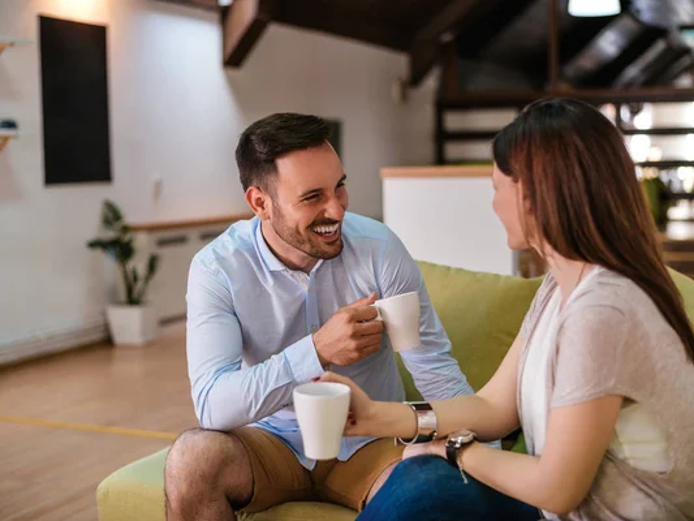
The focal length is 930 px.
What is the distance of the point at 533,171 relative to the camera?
1282 millimetres

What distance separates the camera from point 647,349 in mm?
1236

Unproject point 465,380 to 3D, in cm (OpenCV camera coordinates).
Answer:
(26, 26, 202)

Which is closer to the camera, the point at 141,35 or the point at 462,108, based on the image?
the point at 141,35

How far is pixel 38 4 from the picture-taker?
5.55m

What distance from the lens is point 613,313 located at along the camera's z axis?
123cm

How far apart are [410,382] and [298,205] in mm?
639

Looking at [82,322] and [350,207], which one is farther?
[350,207]

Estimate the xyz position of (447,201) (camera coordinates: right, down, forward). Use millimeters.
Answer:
(509, -301, 4738)

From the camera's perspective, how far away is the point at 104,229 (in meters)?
6.14

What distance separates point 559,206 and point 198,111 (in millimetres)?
5971

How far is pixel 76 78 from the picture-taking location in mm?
5826

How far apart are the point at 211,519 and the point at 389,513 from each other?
502 mm

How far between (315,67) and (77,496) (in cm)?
609

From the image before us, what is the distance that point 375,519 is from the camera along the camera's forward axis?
1.41 m

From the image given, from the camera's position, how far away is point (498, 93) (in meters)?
9.85

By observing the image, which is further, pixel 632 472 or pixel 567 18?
pixel 567 18

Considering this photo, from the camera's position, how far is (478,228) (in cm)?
469

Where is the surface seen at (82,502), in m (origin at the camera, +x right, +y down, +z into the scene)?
(-0.88, 0.80, 3.12)

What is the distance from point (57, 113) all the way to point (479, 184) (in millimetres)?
2697

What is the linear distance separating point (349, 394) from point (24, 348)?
4.63 metres

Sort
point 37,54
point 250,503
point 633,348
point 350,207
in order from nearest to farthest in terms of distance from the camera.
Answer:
point 633,348 < point 250,503 < point 37,54 < point 350,207

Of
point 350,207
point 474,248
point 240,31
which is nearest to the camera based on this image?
point 474,248
